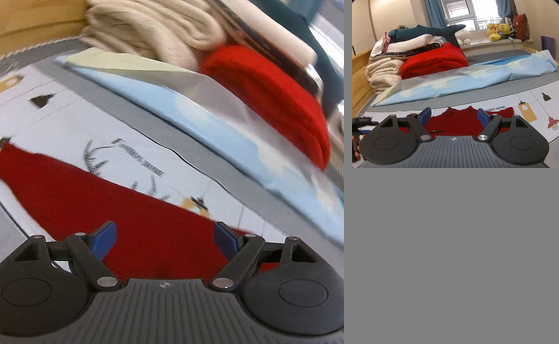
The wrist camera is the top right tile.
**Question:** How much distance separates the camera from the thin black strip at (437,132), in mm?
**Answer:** It's about 364 millimetres away.

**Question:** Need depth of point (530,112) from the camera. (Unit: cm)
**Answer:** Looks like 31.6 centimetres.

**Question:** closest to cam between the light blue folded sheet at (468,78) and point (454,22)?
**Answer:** The light blue folded sheet at (468,78), I think.

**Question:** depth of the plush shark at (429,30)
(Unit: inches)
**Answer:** About 30.0 inches.

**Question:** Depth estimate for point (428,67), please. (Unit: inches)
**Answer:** The depth is 27.5 inches.

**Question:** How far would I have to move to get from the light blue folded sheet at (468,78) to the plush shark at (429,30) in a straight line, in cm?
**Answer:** Estimated: 56.7 centimetres.

